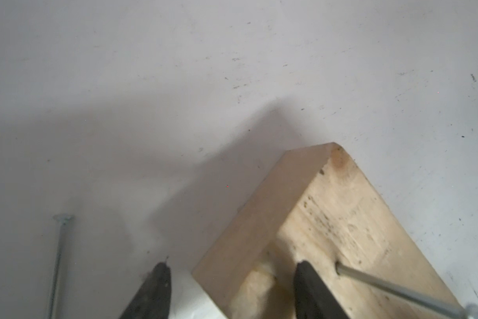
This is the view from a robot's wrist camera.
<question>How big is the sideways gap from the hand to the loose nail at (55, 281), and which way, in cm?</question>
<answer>6.6 cm left</answer>
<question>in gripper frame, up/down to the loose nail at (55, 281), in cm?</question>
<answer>0.8 cm down</answer>
